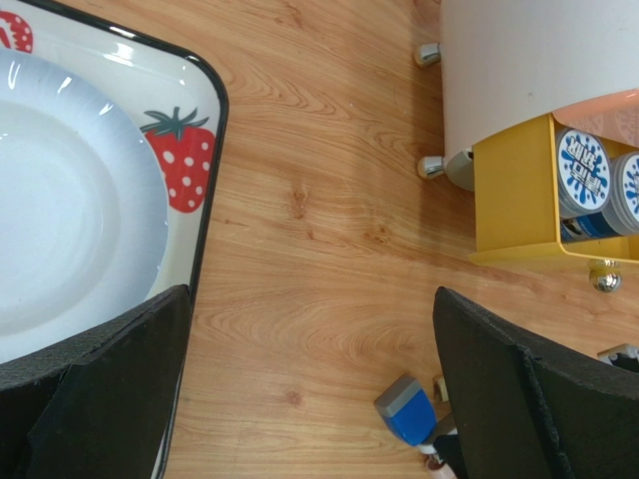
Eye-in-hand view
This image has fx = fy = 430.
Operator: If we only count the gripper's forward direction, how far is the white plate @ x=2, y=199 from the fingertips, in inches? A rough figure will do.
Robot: 5 in.
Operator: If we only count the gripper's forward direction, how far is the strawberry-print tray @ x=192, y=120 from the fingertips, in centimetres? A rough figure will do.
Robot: 22 cm.
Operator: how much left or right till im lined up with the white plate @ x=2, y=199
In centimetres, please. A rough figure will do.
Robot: 21 cm to the left.
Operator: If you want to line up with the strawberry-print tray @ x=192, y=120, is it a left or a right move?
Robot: Left.
